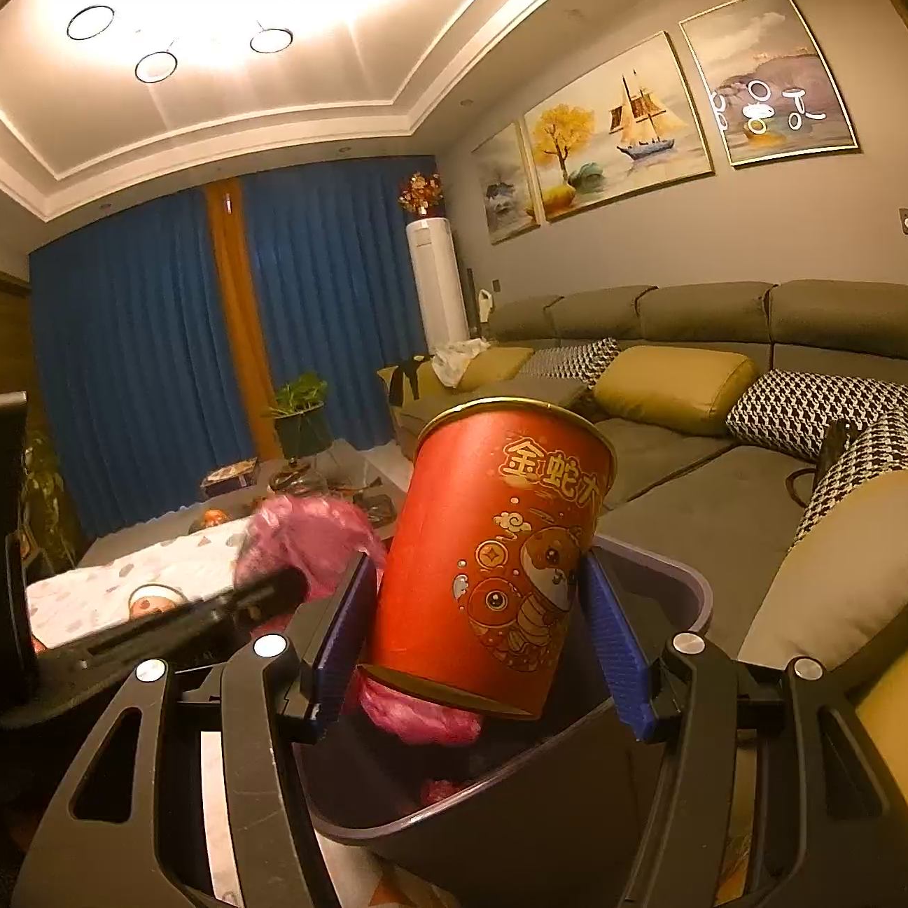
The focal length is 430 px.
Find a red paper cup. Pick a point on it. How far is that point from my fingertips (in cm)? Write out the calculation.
Where the fingertips would meet: at (480, 576), depth ~ 12.9 cm
Red paper cup: at (512, 479), depth ~ 11.3 cm
Forward = object depth - fingertip depth = 11.3 - 12.9 = -1.6 cm
Right of the fingertips ~ 0.8 cm
Down from the fingertips ~ -3.1 cm
Distance = sqrt(forward**2 + right**2 + down**2) = sqrt((-1.6)**2 + 0.8**2 + (-3.1)**2) = 3.6 cm
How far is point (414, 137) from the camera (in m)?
2.668
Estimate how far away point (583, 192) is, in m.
1.968
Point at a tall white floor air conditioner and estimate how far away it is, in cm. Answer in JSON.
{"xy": [430, 239], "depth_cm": 293.5}
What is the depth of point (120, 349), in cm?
227.8
